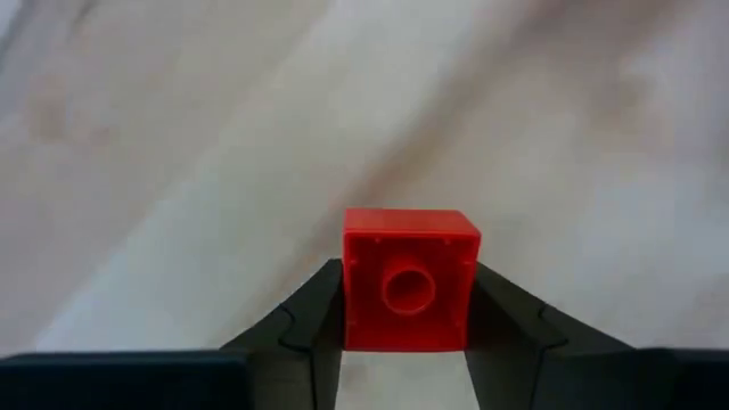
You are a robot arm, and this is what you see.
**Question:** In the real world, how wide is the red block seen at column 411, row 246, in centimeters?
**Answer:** about 3.0 cm

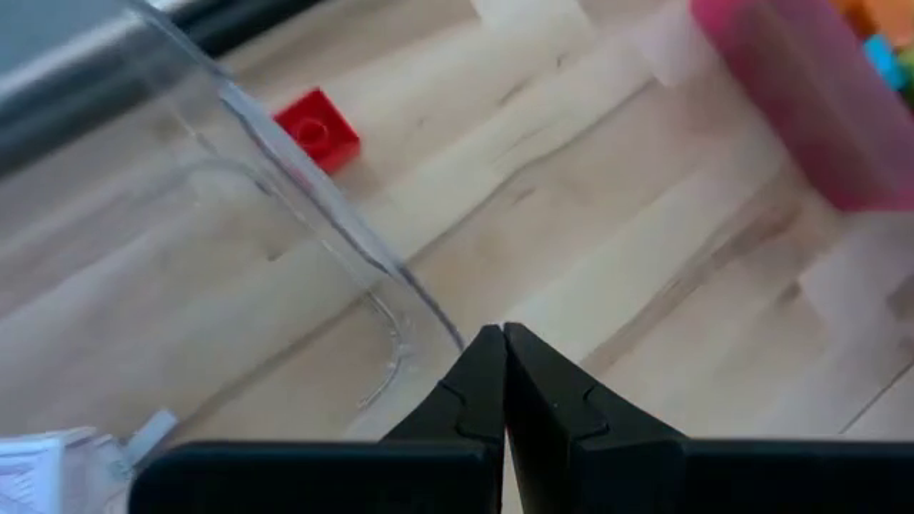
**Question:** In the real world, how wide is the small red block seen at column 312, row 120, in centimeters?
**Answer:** about 2.2 cm

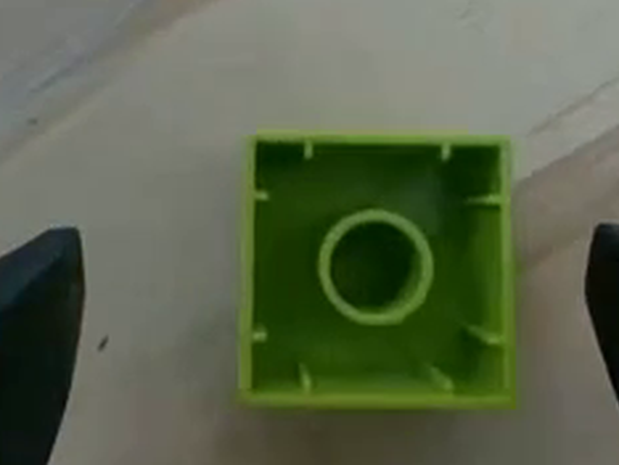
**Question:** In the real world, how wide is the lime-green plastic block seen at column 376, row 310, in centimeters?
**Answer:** about 3.1 cm

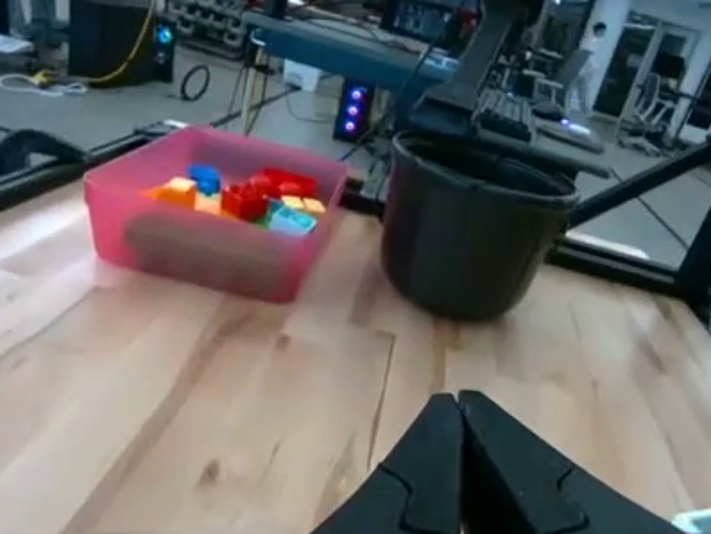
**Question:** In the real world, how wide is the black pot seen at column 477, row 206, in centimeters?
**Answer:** about 14.6 cm

